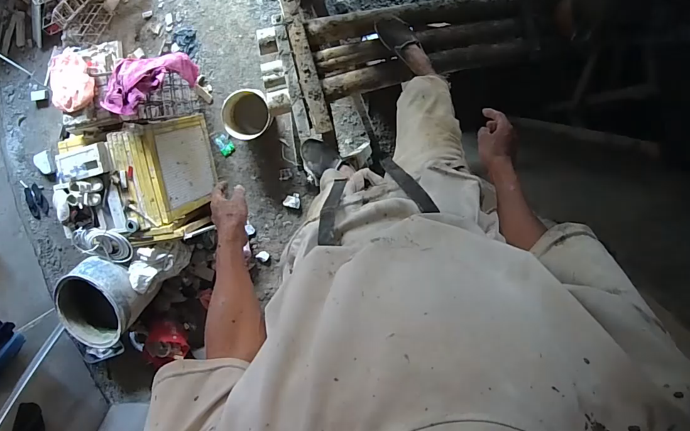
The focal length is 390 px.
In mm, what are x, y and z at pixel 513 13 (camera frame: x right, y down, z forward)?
(653, -751, 1227)

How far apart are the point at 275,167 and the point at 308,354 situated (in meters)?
2.514

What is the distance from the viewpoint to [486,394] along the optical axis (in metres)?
0.195

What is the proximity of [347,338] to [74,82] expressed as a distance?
7.939 feet

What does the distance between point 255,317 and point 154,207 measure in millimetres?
2090

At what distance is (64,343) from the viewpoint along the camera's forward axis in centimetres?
272.8

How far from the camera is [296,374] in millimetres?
256

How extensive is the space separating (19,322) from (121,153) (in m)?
1.927

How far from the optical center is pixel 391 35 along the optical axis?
1133 millimetres

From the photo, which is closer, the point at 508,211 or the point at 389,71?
the point at 508,211

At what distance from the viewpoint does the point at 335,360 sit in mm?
259

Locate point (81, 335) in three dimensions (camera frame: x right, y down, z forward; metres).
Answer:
(-1.909, 0.953, 2.268)

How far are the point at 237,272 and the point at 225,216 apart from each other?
4.58 inches

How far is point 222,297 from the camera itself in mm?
473

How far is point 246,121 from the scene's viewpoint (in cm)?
250.5

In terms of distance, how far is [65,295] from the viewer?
7.188 ft

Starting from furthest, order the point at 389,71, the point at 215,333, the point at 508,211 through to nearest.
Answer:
the point at 389,71 → the point at 508,211 → the point at 215,333

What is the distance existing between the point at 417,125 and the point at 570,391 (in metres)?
0.615

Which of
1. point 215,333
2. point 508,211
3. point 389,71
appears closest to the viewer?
point 215,333

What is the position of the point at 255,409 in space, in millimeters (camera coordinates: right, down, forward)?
(-59, 134, 236)

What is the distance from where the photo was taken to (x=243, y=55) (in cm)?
259.0

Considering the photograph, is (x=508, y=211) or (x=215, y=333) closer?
(x=215, y=333)
